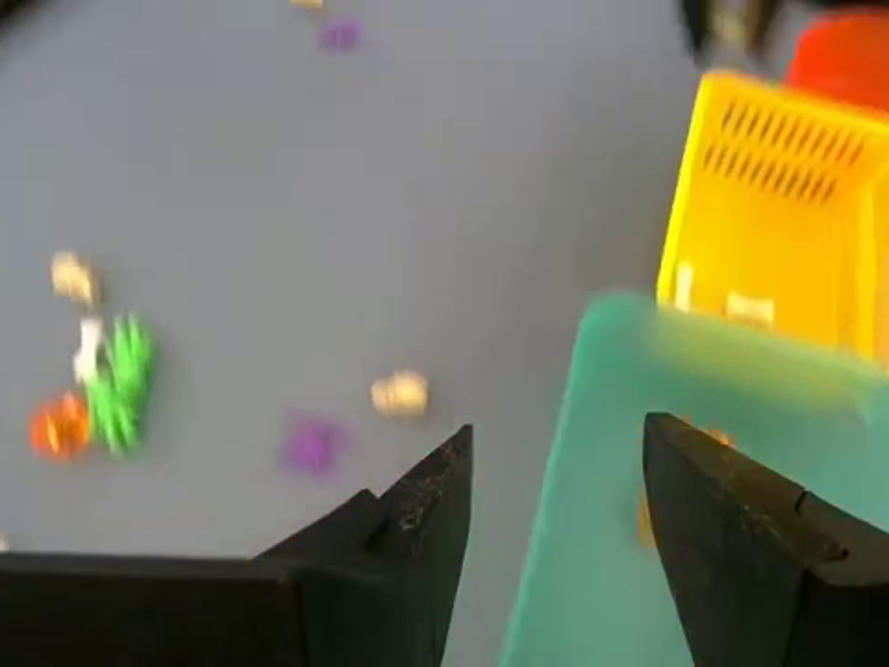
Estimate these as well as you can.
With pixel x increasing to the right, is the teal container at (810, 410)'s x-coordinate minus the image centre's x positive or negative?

positive

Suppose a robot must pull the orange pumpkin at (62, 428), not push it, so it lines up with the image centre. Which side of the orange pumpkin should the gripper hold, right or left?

right

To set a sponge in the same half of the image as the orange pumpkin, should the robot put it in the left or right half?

left

